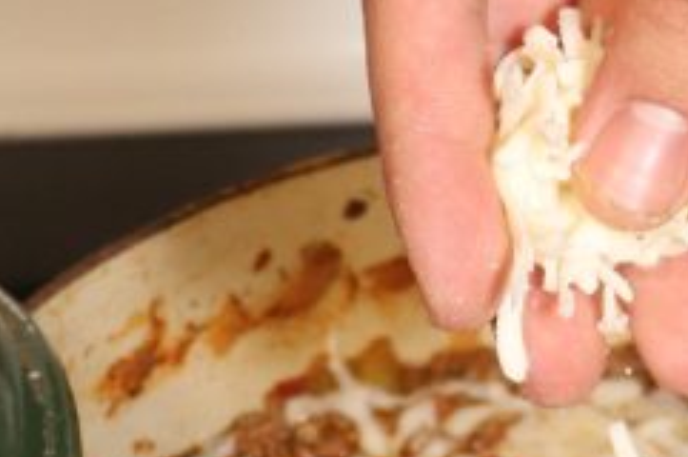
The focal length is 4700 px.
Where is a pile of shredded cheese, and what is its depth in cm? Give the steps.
Location: (555, 201)
Edge pixels: (538, 24), (606, 338)
Size in the image = √((606 - 538)² + (338 - 24)²) = 321 px
Actual size ≈ 6.3 cm
Depth = focal length · actual size / size in the image = 4700 · 6.3 / 321 = 92.2 cm
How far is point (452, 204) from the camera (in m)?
0.91
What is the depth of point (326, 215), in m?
1.08
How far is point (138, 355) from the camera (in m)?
1.05
